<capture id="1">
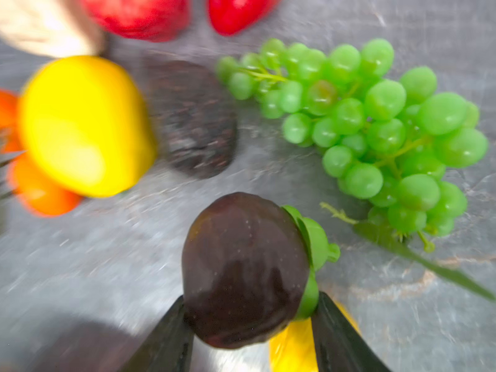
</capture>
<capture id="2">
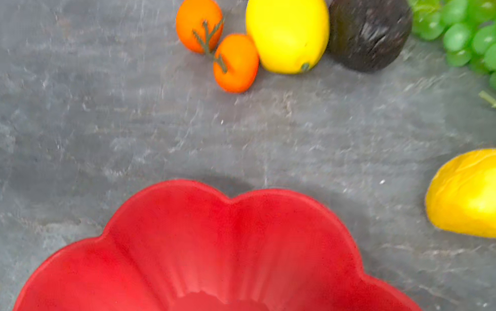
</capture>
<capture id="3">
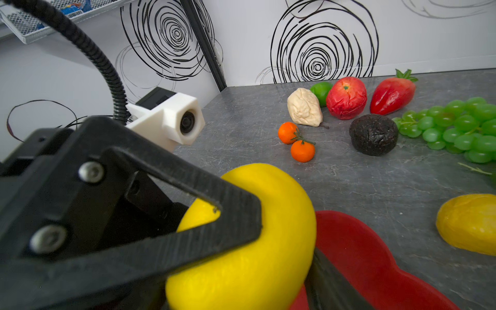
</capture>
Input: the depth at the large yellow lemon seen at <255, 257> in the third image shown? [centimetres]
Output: roughly 6.0 centimeters
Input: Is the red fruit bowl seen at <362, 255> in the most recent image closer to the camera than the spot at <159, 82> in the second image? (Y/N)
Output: Y
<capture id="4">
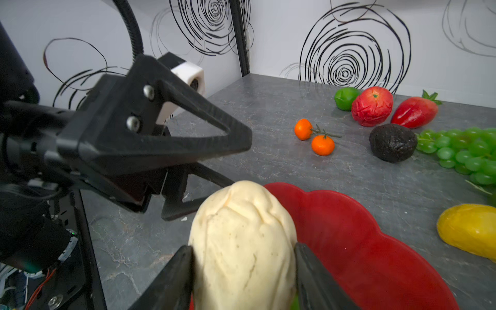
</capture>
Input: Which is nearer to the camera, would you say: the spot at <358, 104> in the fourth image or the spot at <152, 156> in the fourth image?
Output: the spot at <152, 156> in the fourth image
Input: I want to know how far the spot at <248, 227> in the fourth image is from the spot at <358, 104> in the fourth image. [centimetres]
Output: roughly 39.1 centimeters
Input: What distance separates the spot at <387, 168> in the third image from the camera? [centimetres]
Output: roughly 26.5 centimeters
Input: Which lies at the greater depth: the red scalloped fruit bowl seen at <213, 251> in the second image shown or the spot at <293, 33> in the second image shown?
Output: the spot at <293, 33> in the second image shown
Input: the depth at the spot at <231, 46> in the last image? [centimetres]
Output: roughly 75.8 centimeters
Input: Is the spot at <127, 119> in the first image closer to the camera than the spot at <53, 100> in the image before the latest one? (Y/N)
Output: Y
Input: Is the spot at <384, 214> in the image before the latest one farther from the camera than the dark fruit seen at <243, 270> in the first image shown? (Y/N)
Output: Y
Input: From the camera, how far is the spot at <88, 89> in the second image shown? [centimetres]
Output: roughly 33.6 centimeters
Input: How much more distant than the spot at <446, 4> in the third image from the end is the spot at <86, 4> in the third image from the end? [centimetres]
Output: roughly 9.5 centimeters
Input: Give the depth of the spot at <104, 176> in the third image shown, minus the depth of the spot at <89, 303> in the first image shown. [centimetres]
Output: -9.0 centimeters
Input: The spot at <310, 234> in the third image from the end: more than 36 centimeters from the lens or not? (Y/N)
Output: N
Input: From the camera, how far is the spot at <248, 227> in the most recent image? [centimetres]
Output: roughly 8.9 centimeters
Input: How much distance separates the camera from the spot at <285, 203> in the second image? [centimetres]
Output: roughly 21.1 centimeters
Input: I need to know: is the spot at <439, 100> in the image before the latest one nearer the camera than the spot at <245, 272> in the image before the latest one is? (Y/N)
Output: N
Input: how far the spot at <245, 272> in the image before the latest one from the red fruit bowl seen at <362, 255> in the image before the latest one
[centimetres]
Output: roughly 17.1 centimeters
